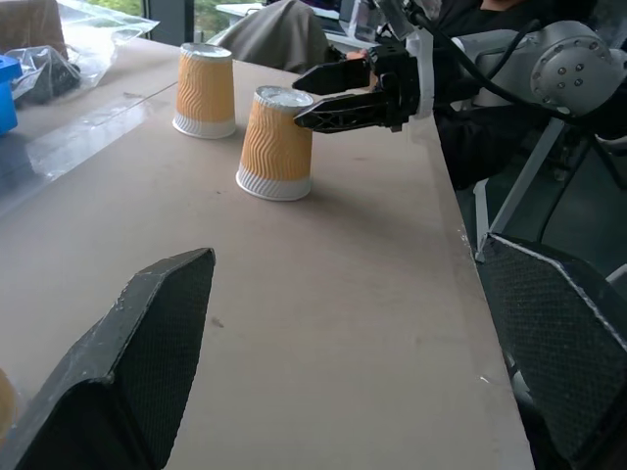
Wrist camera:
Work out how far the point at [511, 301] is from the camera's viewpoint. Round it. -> 3 in.
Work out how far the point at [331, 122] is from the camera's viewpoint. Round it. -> 12 in.
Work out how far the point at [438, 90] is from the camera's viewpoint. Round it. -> 12 in.
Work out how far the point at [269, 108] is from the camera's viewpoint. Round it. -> 12 in.
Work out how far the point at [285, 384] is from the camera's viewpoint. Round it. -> 8 in.
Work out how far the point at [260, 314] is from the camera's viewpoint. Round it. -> 10 in.
